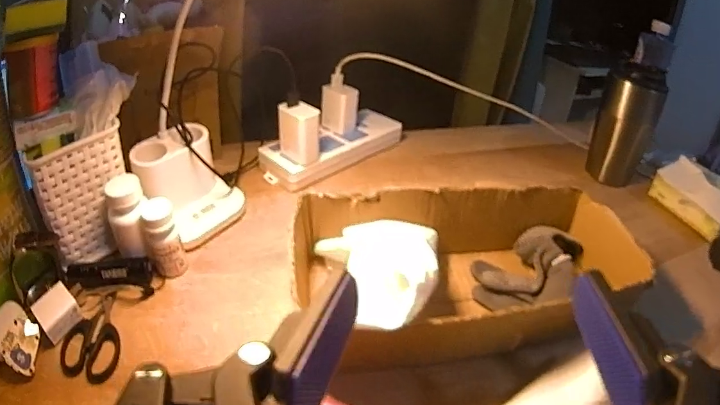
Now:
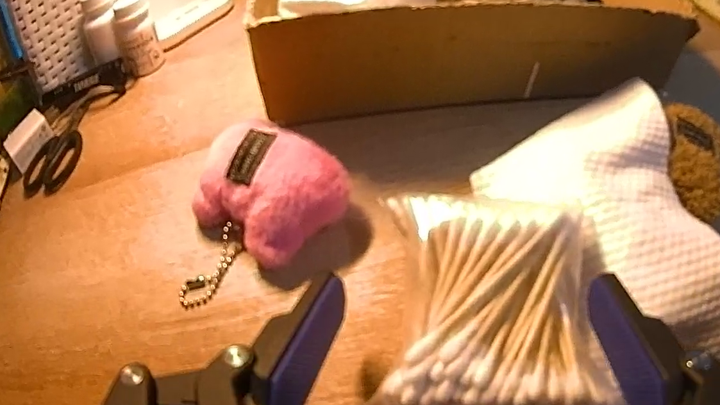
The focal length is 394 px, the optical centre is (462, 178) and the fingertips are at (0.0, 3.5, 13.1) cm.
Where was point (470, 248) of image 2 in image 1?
out of view
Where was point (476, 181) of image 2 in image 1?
out of view
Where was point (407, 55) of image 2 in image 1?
[424, 343]
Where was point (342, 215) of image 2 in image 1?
out of view
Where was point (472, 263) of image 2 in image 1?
out of view
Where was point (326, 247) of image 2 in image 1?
out of view
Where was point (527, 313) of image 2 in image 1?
out of view
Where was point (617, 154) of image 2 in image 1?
out of view
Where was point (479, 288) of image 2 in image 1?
out of view
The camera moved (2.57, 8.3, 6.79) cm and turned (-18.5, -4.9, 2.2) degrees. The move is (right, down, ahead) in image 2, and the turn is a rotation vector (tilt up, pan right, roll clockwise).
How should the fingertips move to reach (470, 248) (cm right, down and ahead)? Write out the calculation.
Same point in image 1: out of view, so can't triangulate
Depth by eye ≈ 12.2 cm
Right of the camera = (x - centre x) * depth / focal length = (470 - 462) * 12.2 / 394 = 0.2 cm
Down from the camera = (y - centre y) * depth / focal length = (248 - 178) * 12.2 / 394 = 2.2 cm
From the fingertips = (right, down, depth) - fingertips = (0.2, 2.2, 12.2) - (0.0, 3.5, 13.1) = (0.2, -1.3, -0.9) cm
Would closing now pinch that exact spot? maybe
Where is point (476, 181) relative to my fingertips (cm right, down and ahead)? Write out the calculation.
Same point in image 1: out of view, so can't triangulate
Depth by eye ≈ 17.3 cm
Right of the camera = (x - centre x) * depth / focal length = (476 - 462) * 17.3 / 394 = 0.6 cm
Down from the camera = (y - centre y) * depth / focal length = (181 - 178) * 17.3 / 394 = 0.1 cm
From the fingertips = (right, down, depth) - fingertips = (0.6, 0.1, 17.3) - (0.0, 3.5, 13.1) = (0.6, -3.4, 4.2) cm
Would closing now pinch that exact spot? no
